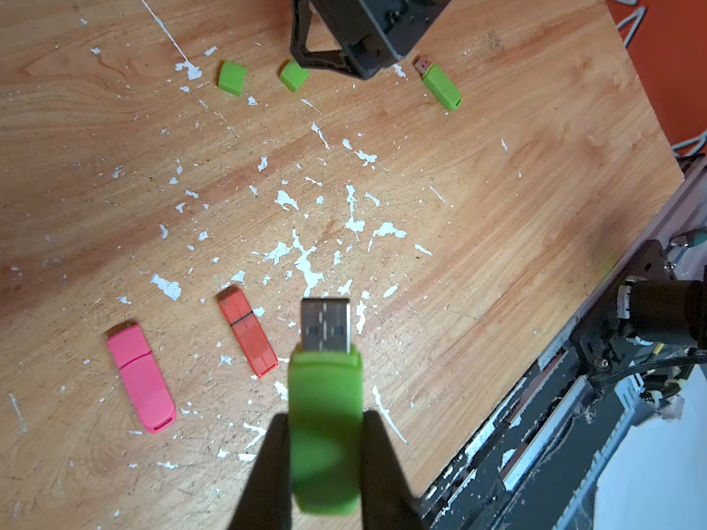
Query: Looking at the green usb drive @ (326, 449), how wide is it?
Options: 7.4 centimeters | 15.0 centimeters | 3.6 centimeters | 1.8 centimeters
Result: 1.8 centimeters
Query: Could you figure out which of the green usb drive @ (326, 449) and the orange drive @ (248, 333) is farther away?
Options: the green usb drive | the orange drive
Result: the orange drive
Query: depth of the pink drive @ (142, 386)
Options: 9.7 centimeters | 20.9 centimeters
Result: 20.9 centimeters
Query: What is the distance between the pink drive @ (142, 386) and the orange drive @ (248, 333), measured point to point?
Options: 14.4 centimeters | 6.6 centimeters
Result: 6.6 centimeters
